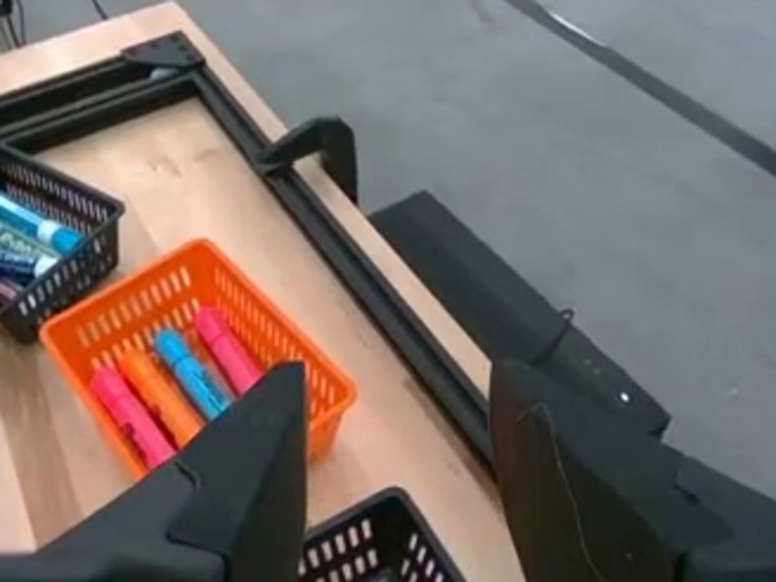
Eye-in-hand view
right shift needed to reach the orange marker seen at <166, 403>? Answer in JSON.
=> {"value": false}
In this picture, how far from the camera is the orange basket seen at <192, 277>? I need it in centimetres. Answer in JSON.
=> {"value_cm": 47.6}
Estimate the left/right move needed to align the gripper with the orange basket. I need it in centimetres. Answer in JSON. Use signs: + is left.
=> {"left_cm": 9.3}
